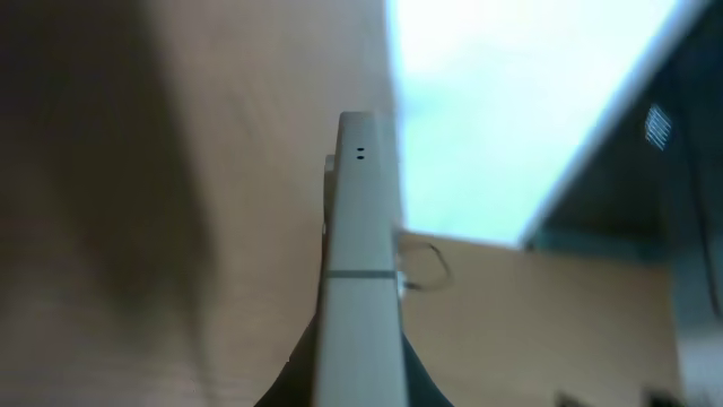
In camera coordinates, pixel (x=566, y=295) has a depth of 108.1 cm.
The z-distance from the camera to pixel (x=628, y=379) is 96.1 cm.
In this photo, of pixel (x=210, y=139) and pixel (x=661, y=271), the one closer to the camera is pixel (x=210, y=139).
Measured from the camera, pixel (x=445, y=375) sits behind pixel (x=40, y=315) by 90.6 cm.
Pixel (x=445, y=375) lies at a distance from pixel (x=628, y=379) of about 47.6 cm.
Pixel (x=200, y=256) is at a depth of 19.2 cm.
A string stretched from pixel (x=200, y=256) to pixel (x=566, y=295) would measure 114.9 cm.
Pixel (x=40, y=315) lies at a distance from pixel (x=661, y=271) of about 139.1 cm.
